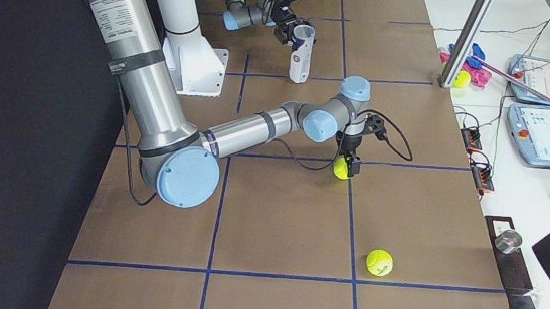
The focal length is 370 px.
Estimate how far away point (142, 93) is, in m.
0.628
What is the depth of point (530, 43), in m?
1.752
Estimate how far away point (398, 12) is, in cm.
174.0
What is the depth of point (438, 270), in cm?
102.8
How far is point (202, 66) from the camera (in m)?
1.417
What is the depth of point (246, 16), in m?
1.454
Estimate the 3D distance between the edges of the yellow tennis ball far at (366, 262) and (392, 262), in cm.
6.7
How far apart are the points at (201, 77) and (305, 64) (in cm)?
40.3
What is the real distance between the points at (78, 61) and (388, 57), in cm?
116.2
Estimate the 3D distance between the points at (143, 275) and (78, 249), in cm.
21.3
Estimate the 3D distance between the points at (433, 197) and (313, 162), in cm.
39.4
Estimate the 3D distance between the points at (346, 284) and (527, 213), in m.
0.716
